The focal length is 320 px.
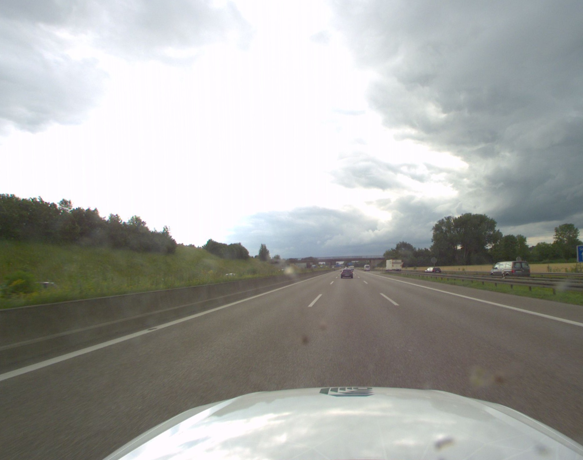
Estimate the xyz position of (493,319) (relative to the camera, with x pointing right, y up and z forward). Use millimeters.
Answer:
(5728, -2469, 8135)

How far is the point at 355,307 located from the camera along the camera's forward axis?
1220 cm

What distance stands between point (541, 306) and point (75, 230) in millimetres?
60809

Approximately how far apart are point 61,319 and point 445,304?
11.8 metres

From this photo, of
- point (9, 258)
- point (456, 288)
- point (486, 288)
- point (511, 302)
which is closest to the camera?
point (511, 302)

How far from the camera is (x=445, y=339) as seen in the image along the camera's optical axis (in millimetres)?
6159

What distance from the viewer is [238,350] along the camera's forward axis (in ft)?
19.9

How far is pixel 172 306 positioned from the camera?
36.9ft

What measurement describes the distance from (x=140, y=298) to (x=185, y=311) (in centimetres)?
236

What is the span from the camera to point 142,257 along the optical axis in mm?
66051

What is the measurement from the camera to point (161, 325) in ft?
31.4

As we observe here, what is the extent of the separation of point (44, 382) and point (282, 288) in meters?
21.1

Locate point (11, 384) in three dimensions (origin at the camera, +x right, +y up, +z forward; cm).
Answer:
(-383, -216, 497)

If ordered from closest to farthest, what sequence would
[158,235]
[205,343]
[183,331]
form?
[205,343], [183,331], [158,235]

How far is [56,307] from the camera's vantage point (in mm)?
7207

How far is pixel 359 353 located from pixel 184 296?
329 inches

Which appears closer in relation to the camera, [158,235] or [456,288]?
[456,288]

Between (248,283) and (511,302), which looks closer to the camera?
(511,302)

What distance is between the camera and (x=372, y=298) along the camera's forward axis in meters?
15.2

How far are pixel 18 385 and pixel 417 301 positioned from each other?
1256 cm

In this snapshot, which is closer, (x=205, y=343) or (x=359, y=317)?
(x=205, y=343)

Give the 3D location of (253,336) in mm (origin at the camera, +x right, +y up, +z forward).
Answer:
(-837, -2448, 7534)

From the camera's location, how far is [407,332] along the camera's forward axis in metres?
6.96
